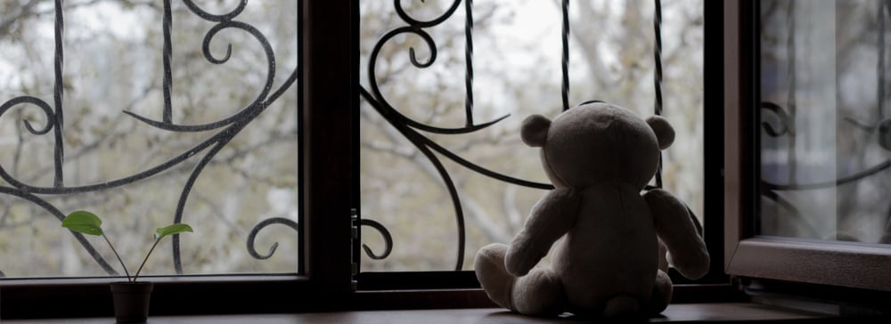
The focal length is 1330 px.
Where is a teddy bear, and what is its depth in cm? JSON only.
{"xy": [595, 221], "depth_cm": 171.1}
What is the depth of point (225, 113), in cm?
189.7
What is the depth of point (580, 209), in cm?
172.5
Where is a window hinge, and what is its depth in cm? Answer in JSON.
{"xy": [354, 238], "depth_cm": 190.5}
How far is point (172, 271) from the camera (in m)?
1.867
